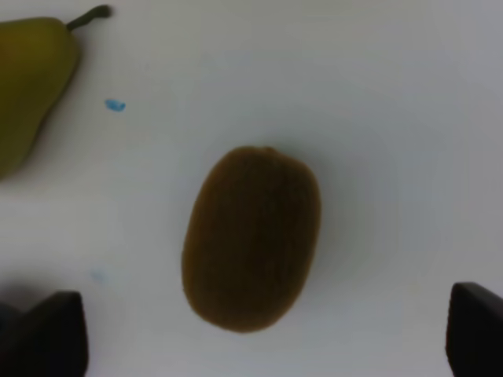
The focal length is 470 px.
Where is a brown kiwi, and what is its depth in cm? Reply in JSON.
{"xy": [252, 233], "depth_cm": 19.1}
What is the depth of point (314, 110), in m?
0.235
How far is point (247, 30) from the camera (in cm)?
23.8
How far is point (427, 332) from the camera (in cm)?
22.8
